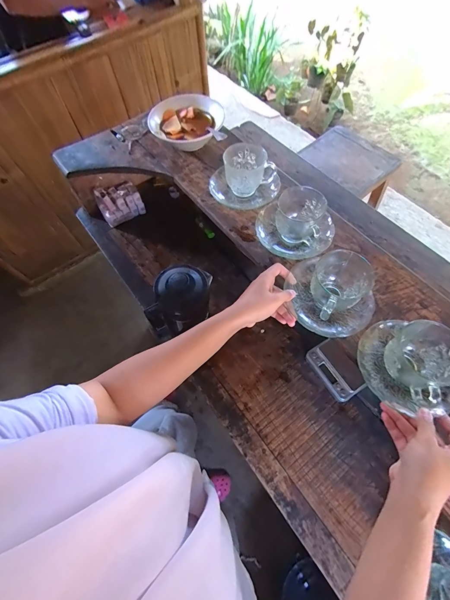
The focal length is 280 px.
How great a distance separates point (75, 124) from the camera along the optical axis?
1165 millimetres

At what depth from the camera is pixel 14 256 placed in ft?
4.910

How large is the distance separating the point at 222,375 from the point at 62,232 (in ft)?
4.723

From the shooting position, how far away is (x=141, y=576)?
180 millimetres

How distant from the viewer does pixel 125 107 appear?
1.282 m

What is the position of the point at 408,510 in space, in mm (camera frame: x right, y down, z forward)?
(185, 212, 277)

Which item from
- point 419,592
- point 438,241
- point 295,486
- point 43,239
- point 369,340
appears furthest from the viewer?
point 438,241

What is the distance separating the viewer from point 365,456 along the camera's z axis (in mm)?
480

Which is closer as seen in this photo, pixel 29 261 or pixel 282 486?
pixel 282 486

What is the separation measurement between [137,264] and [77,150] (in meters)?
0.308

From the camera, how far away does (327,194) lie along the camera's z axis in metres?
0.756

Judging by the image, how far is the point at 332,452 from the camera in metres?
0.484

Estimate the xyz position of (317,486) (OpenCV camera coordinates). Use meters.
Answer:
(0.155, 0.312, 0.460)

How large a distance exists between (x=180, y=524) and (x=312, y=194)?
1.612 ft

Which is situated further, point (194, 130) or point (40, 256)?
point (40, 256)

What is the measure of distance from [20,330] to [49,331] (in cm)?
15.6

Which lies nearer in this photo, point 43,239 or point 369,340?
point 369,340

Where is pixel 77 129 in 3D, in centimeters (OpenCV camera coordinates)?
(-64.5, -74.3, 120.0)

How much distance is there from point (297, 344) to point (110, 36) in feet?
4.313

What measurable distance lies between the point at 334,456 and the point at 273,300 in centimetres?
30.9

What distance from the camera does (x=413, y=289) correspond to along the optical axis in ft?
1.513

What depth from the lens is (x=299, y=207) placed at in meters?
0.501

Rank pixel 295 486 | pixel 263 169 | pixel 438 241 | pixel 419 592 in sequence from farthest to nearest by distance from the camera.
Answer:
pixel 438 241 → pixel 263 169 → pixel 295 486 → pixel 419 592
